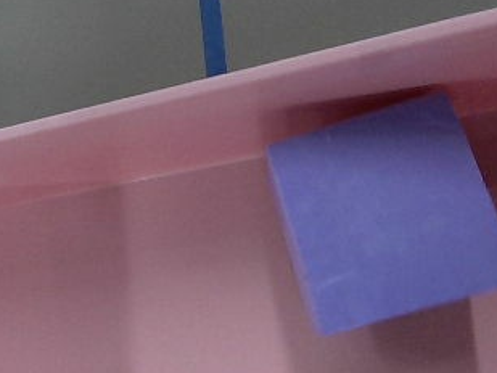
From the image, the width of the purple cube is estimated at 63mm.
